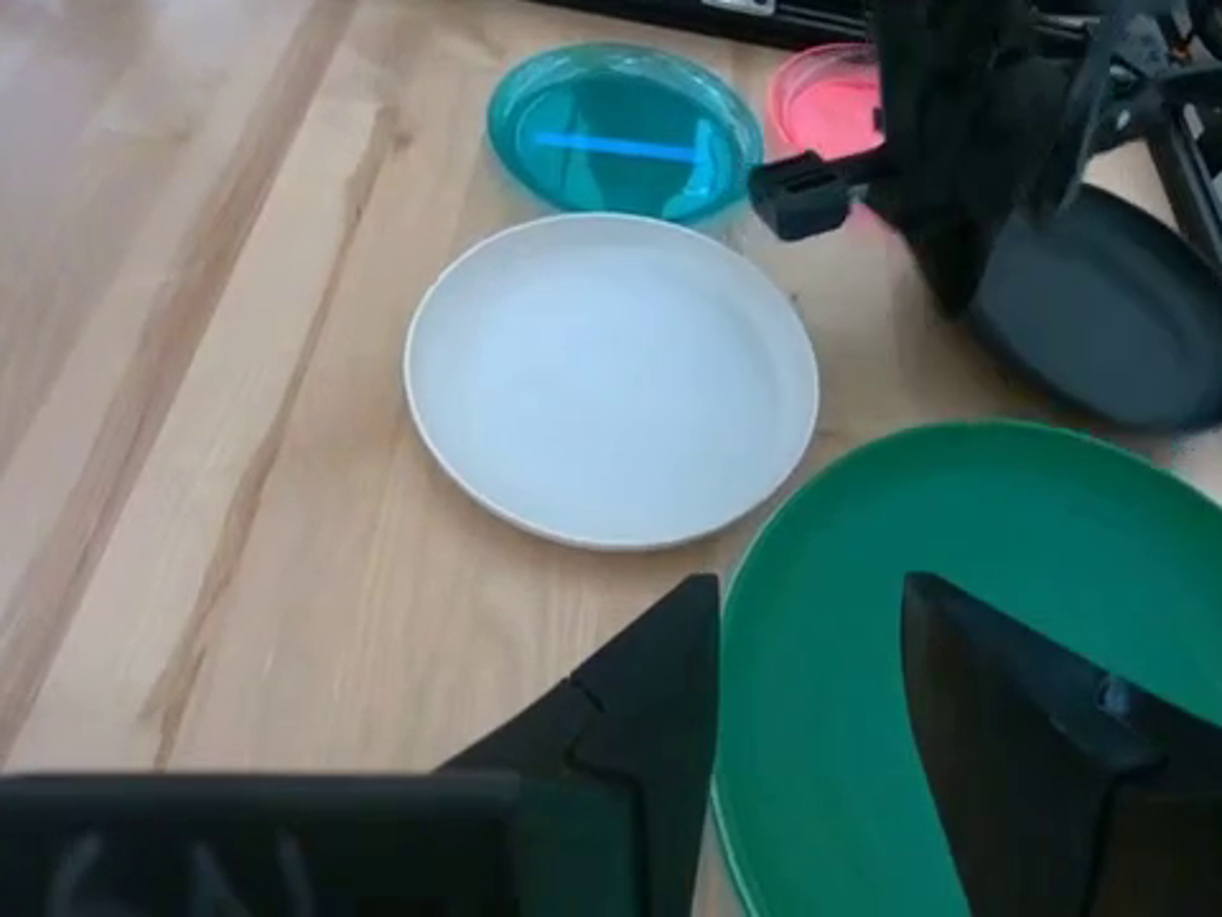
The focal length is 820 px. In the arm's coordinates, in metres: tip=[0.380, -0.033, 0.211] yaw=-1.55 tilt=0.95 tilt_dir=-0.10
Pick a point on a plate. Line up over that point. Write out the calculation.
Plate: at (1126, 312)
Going straight down, the gripper lands at: (653, 847)
Error right in the image ≈ 0.257 m
Error up in the image ≈ 0.290 m
Image right, in the arm's axes = (cos(yaw), sin(yaw)) = (cos(-1.55), sin(-1.55)) = (0.021, -1.000)
Image up, in the arm's axes = (-sin(yaw), cos(yaw)) = (1.000, 0.021)
Move = error right · image right + error up · image up = 0.257 · (0.021, -1.000) + 0.290 · (1.000, 0.021) = (0.295, -0.251) m
Goal = tip + move = (0.380, -0.033) + (0.295, -0.251) = (0.675, -0.284) m
Length of the move = √(0.295² + (-0.251)²) = 0.387 m
Lined up already (within 0.02 m)? 0.387 ≥ 0.02, so no
